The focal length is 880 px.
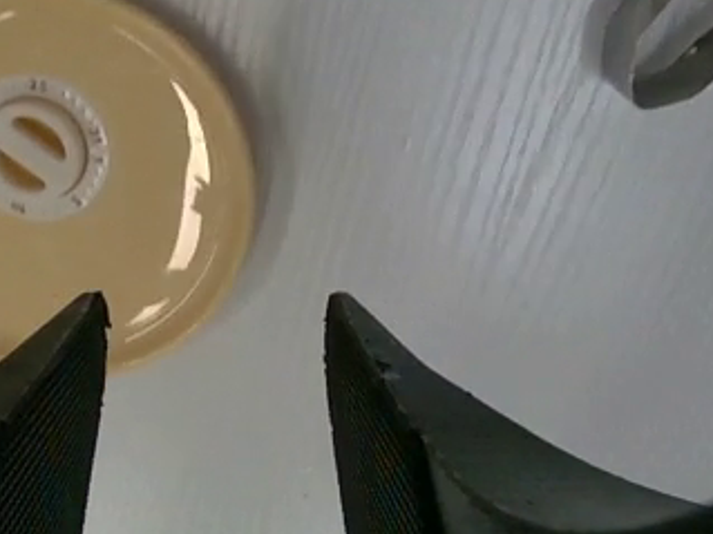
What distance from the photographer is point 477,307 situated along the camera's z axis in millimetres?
262

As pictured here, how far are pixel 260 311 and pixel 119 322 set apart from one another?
0.042 m

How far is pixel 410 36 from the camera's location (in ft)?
0.759

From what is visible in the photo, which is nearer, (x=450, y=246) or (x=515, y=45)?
(x=515, y=45)

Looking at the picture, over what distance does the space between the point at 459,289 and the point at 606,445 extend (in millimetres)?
68

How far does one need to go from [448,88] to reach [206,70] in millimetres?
65

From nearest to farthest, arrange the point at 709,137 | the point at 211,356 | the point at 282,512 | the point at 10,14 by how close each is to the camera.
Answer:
the point at 10,14 < the point at 709,137 < the point at 211,356 < the point at 282,512

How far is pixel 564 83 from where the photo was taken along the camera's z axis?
0.237m

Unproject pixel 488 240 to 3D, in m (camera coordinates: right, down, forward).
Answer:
(0.036, -0.008, 0.254)

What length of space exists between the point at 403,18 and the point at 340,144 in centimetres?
3.8

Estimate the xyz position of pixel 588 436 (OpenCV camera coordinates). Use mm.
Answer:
(68, 50, 279)

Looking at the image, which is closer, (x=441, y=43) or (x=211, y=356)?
(x=441, y=43)

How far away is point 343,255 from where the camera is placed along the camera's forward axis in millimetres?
255

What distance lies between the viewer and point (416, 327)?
0.264m

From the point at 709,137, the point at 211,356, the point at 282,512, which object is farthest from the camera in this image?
the point at 282,512

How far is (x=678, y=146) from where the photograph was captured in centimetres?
24.4

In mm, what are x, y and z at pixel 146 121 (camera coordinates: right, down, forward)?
(-56, -39, 229)

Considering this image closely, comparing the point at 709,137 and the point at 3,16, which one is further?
the point at 709,137

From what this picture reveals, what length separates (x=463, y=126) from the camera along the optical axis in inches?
9.49

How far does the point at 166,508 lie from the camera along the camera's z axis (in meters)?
0.289

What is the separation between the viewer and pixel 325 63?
0.766ft

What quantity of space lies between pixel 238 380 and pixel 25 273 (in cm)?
7.2

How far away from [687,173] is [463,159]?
0.194 feet
